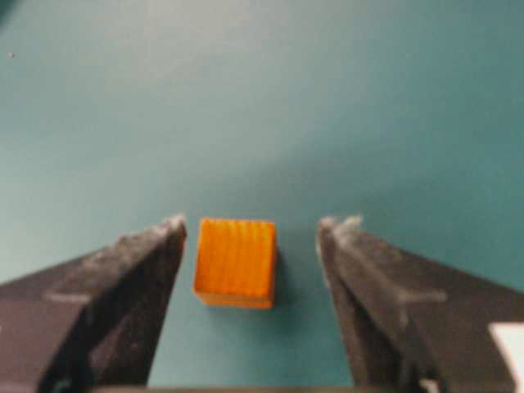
> What would you say the width of the small orange block is?
21 millimetres
> Please report the distance between the lens and the small orange block.
1) 95 millimetres
2) 141 millimetres
2) 141 millimetres
